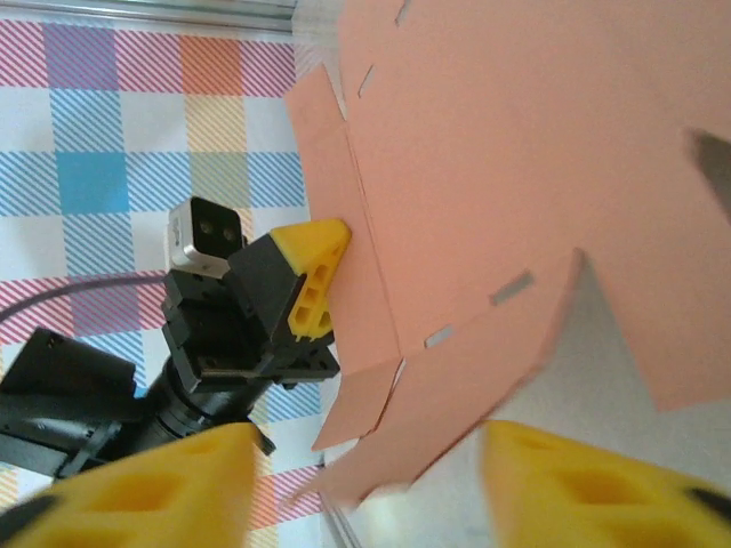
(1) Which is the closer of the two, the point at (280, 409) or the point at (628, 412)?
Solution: The point at (628, 412).
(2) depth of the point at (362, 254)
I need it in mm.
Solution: 229 mm.
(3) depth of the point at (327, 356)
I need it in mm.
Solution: 286 mm.
